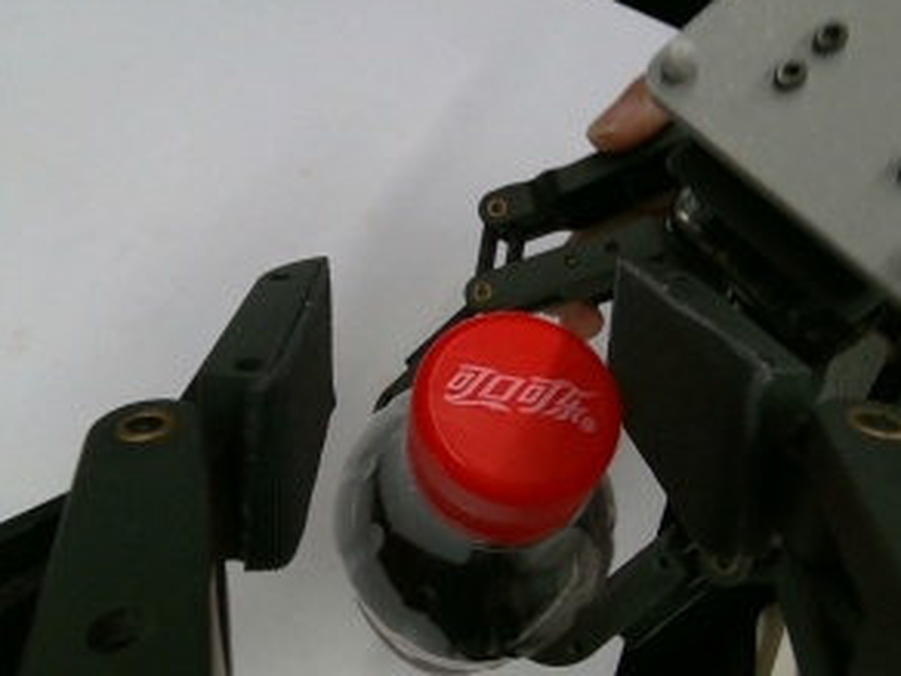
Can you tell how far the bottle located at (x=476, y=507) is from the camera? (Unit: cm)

8.8 cm

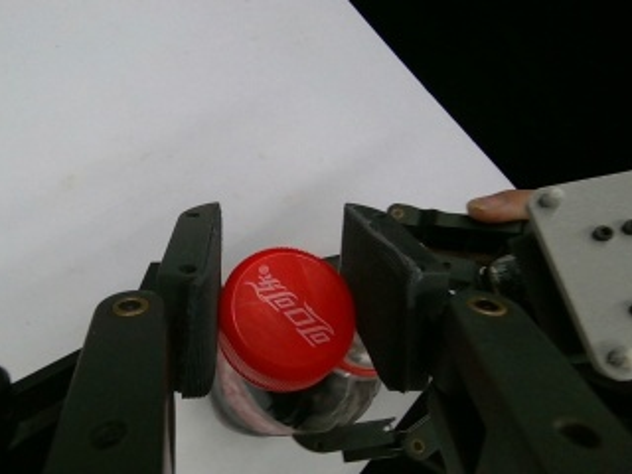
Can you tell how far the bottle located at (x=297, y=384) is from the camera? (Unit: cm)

8.3 cm

